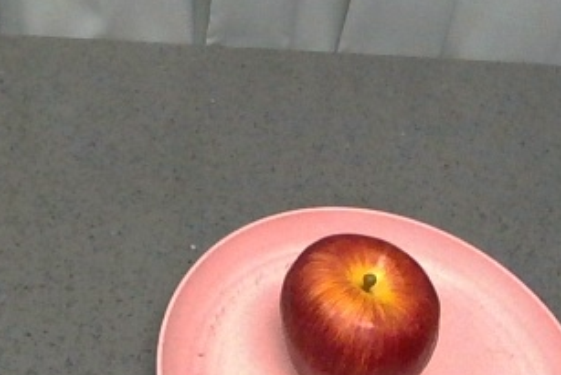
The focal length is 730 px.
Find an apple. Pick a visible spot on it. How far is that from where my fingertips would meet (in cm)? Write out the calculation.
Where the fingertips would meet: pixel (282, 221), depth ≈ 10.2 cm
Apple: pixel (359, 300), depth ≈ 35.6 cm
Ahead = object depth - fingertip depth = 35.6 - 10.2 = 25.4 cm
Right of the fingertips ≈ 6.3 cm
Down from the fingertips ≈ 8.5 cm
Total distance = sqrt(ahead^2 + right^2 + down^2) = sqrt(25.4^2 + 6.3^2 + 8.5^2) = 27.5 cm
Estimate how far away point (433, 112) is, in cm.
63.0
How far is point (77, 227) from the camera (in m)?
0.490
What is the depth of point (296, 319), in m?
0.364
